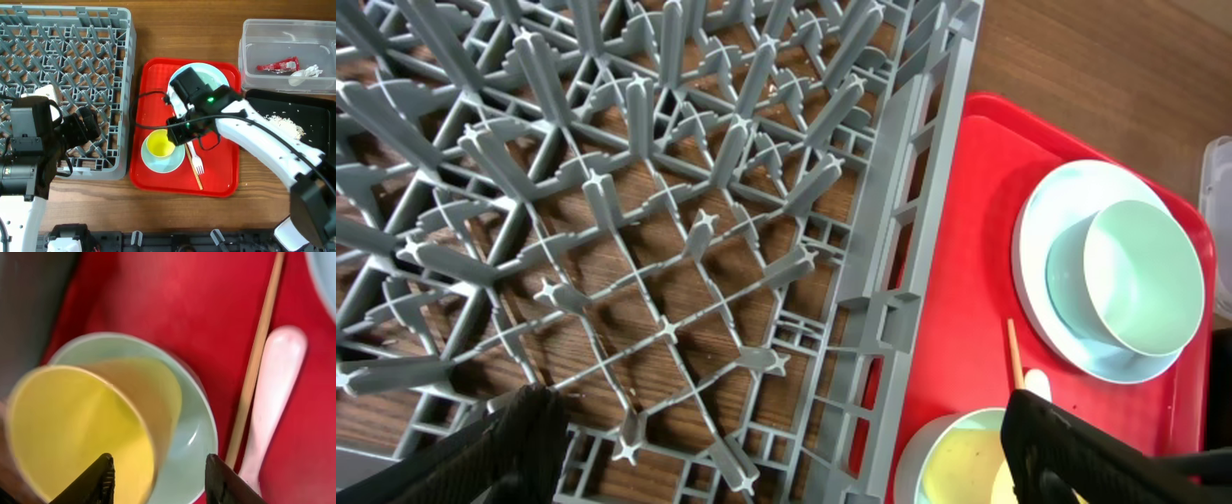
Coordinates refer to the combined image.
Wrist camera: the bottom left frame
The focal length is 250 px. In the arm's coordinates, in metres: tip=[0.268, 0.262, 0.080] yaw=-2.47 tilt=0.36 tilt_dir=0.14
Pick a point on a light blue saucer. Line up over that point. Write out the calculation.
Light blue saucer: at (193, 427)
Where the gripper would land: (161, 460)
Error right in the image ~ -0.001 m
Error up in the image ~ -0.022 m, ignoring height (the point only appears above the landing spot because of the viewpoint)
Image right, in the arm's axes = (cos(yaw), sin(yaw)) = (cos(-2.47), sin(-2.47)) = (-0.783, -0.622)
Image up, in the arm's axes = (-sin(yaw), cos(yaw)) = (0.622, -0.783)
Move = error right * image right + error up * image up = -0.001 * (-0.783, -0.622) + (-0.022) * (0.622, -0.783) = (-0.013, 0.018) m
New position = tip + move = (0.268, 0.262) + (-0.013, 0.018) = (0.255, 0.280) m
Length of the move = sqrt((-0.013)**2 + 0.018**2) = 0.022 m
Lined up already (within 0.02 m)? 0.022 >= 0.02, so no
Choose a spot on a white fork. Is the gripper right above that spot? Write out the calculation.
White fork: at (272, 382)
Where the gripper would land: (161, 460)
Error right in the image ~ 0.046 m
Error up in the image ~ 0.016 m
Image right, in the arm's axes = (cos(yaw), sin(yaw)) = (cos(-2.47), sin(-2.47)) = (-0.783, -0.622)
Image up, in the arm's axes = (-sin(yaw), cos(yaw)) = (0.622, -0.783)
Move = error right * image right + error up * image up = 0.046 * (-0.783, -0.622) + 0.016 * (0.622, -0.783) = (-0.026, -0.041) m
New position = tip + move = (0.268, 0.262) + (-0.026, -0.041) = (0.242, 0.221) m
Length of the move = sqrt((-0.026)**2 + (-0.041)**2) = 0.049 m
Lined up (within 0.02 m)? 0.049 >= 0.02, so no
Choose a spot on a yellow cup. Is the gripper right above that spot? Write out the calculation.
Yellow cup: at (82, 427)
Where the gripper would land: (161, 460)
Error right in the image ~ -0.063 m
Error up in the image ~ -0.013 m, ignoring height (the point only appears above the landing spot because of the viewpoint)
Image right, in the arm's axes = (cos(yaw), sin(yaw)) = (cos(-2.47), sin(-2.47)) = (-0.783, -0.622)
Image up, in the arm's axes = (-sin(yaw), cos(yaw)) = (0.622, -0.783)
Move = error right * image right + error up * image up = -0.063 * (-0.783, -0.622) + (-0.013) * (0.622, -0.783) = (0.041, 0.049) m
New position = tip + move = (0.268, 0.262) + (0.041, 0.049) = (0.309, 0.311) m
Length of the move = sqrt(0.041**2 + 0.049**2) = 0.064 m
Lined up (within 0.02 m)? 0.064 >= 0.02, so no
